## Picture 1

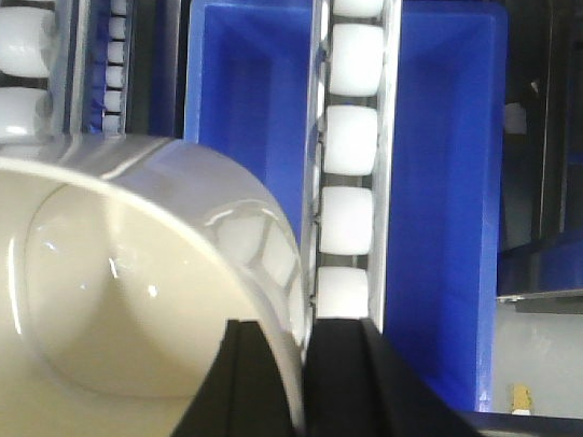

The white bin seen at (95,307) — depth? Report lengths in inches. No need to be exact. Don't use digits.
seven inches
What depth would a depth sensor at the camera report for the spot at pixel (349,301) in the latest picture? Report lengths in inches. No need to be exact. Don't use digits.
nine inches
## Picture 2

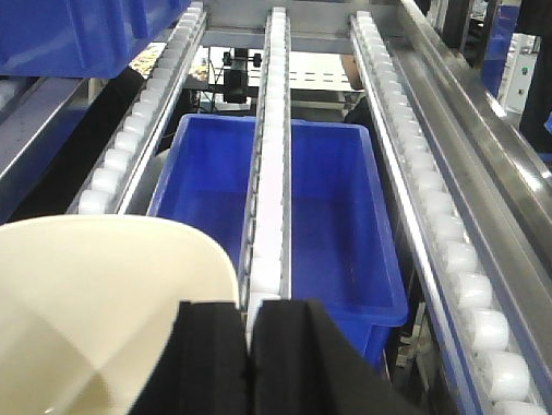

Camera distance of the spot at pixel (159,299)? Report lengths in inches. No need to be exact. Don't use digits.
eleven inches
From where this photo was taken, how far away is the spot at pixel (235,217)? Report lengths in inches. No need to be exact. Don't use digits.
thirty-nine inches
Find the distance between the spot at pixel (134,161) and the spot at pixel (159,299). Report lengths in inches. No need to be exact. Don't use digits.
eleven inches
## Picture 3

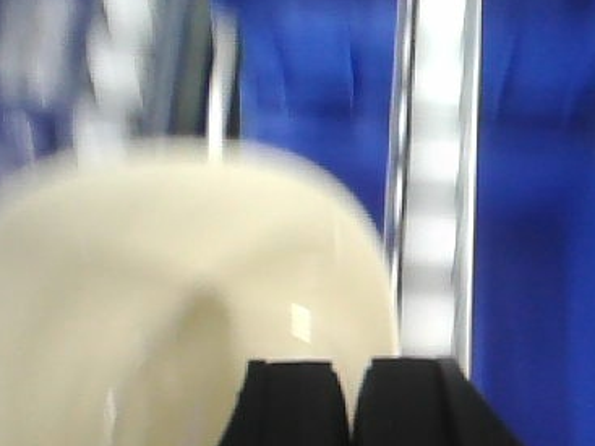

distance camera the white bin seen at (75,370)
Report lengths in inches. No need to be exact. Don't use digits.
thirteen inches
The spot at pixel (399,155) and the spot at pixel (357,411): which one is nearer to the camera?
the spot at pixel (357,411)
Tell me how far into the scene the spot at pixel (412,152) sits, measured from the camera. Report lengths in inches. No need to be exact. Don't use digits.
fourteen inches
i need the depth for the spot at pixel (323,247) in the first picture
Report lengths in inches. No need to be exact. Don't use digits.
nine inches
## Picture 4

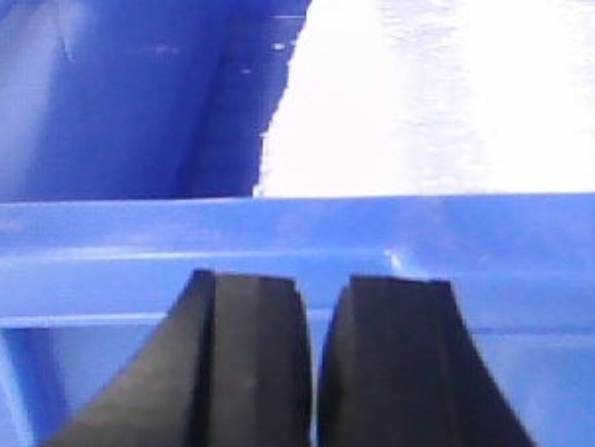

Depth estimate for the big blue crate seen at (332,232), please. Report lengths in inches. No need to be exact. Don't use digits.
six inches
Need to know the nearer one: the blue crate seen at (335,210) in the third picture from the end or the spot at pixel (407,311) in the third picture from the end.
the spot at pixel (407,311) in the third picture from the end
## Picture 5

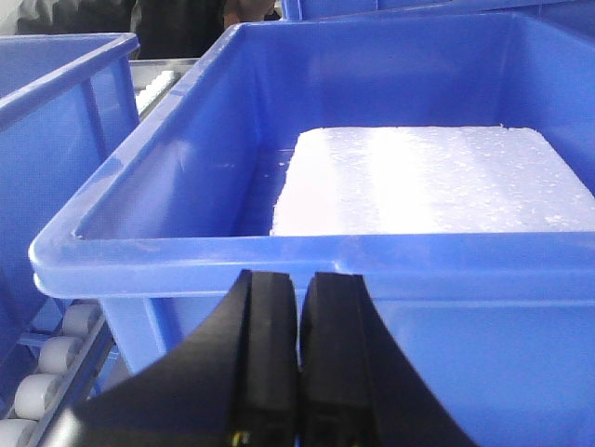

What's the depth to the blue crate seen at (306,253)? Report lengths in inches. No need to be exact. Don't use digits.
six inches
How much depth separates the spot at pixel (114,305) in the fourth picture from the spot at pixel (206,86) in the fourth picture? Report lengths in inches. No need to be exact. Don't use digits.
fourteen inches
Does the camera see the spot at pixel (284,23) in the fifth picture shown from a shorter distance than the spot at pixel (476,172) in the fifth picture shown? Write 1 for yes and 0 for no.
0
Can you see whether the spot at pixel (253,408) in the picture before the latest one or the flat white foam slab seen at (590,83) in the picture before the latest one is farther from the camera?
the flat white foam slab seen at (590,83) in the picture before the latest one
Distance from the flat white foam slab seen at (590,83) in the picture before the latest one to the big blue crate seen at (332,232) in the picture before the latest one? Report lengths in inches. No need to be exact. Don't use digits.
ten inches
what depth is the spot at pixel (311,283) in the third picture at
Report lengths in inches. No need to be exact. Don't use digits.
twelve inches
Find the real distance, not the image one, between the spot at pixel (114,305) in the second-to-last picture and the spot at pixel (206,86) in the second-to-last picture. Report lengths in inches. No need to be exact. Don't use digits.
fifteen inches
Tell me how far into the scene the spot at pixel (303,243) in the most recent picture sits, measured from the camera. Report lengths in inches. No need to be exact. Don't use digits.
six inches
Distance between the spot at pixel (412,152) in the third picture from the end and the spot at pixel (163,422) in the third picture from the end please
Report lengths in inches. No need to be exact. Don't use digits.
six inches
